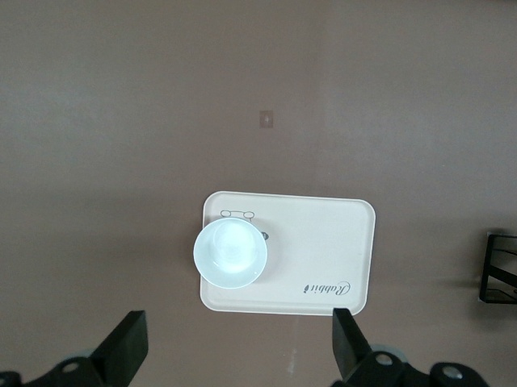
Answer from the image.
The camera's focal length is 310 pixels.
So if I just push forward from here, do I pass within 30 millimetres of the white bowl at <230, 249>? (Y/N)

N.

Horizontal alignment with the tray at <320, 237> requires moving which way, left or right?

right

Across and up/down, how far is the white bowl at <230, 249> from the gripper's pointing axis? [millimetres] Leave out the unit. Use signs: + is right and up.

(-44, -63)

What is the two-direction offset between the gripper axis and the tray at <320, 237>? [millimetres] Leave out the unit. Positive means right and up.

(117, -46)

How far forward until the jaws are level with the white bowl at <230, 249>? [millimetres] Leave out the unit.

379

